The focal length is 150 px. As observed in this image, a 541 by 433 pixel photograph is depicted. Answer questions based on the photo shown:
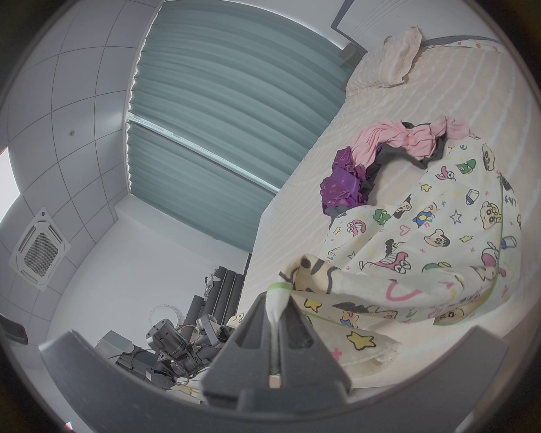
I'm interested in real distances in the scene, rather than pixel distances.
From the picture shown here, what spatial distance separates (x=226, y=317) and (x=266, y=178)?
214.2 cm

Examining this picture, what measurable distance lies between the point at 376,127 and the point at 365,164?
0.13 m

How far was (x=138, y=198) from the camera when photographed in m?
2.32

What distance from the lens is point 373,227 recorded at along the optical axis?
284 millimetres

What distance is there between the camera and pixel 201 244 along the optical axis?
2548 millimetres

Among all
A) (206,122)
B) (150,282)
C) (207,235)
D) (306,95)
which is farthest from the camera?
(207,235)

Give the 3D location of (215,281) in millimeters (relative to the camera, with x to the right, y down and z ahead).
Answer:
(-919, 1093, 2238)

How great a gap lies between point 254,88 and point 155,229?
267.1cm

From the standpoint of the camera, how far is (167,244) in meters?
2.30

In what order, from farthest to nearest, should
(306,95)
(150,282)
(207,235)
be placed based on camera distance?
(207,235) > (150,282) > (306,95)

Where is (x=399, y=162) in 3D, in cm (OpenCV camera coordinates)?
(37.6, -15.7, 31.9)

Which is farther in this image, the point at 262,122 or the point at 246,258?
the point at 246,258

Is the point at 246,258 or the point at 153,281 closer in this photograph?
the point at 153,281

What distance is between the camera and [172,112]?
1324mm

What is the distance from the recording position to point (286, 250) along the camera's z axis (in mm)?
752

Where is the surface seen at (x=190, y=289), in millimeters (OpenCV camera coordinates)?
(-1380, 1255, 2177)

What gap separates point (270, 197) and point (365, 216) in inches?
68.17

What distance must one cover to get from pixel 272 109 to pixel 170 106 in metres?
1.26

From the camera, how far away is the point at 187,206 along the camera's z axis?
2.29 m

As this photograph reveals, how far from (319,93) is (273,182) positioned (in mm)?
1160

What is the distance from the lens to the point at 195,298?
1.93m

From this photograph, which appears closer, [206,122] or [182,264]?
[206,122]

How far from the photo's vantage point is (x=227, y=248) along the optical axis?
2780 mm
